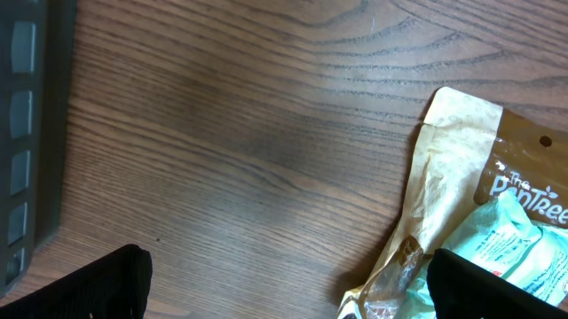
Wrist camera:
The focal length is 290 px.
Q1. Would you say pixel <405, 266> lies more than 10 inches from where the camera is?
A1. nope

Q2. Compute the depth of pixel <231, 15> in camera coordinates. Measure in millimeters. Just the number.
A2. 186

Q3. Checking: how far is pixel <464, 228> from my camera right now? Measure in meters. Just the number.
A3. 0.171

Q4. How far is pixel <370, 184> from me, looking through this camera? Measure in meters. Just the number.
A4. 0.216

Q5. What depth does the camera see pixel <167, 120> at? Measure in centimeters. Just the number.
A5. 20.9

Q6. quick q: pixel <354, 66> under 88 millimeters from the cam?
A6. nope

